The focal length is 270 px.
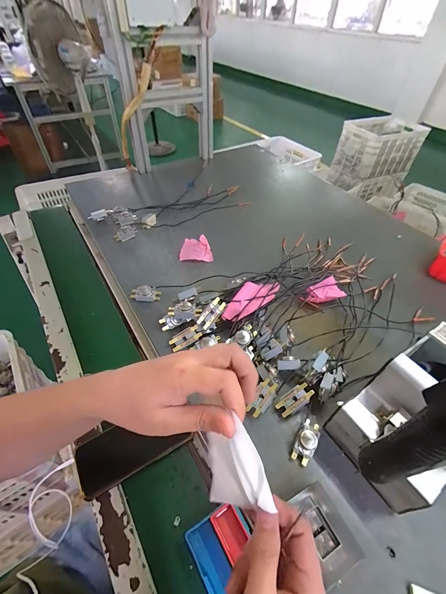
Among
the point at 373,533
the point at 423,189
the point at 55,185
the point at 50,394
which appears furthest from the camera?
the point at 423,189

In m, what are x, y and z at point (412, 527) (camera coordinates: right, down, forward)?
(0.235, 0.286, 0.338)

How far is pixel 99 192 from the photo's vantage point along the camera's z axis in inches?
33.07

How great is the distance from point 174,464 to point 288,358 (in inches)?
9.37

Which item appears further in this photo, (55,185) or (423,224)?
(423,224)

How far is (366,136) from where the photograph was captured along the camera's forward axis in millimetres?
1876

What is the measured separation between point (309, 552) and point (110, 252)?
26.01 inches

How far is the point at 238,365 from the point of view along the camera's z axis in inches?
9.16

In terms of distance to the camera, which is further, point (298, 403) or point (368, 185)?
point (368, 185)

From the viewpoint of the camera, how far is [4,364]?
721mm

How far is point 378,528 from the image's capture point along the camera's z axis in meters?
0.336

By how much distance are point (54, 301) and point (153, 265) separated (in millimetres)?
222

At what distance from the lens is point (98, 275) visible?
0.666m

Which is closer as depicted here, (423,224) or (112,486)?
(112,486)

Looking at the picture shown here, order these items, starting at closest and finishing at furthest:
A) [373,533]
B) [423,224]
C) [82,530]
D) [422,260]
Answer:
[373,533] < [82,530] < [422,260] < [423,224]

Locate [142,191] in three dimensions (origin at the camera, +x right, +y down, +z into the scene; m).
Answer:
(-0.267, -0.352, 0.919)

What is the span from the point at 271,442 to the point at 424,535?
20.2cm

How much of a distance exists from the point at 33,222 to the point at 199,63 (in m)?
0.744

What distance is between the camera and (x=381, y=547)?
0.324 m

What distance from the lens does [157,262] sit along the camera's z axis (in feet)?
2.148

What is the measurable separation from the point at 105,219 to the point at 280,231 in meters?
0.489

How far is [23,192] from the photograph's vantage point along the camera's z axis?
3.485 ft

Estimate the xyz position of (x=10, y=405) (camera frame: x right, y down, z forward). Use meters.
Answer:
(-0.224, 0.115, 0.290)
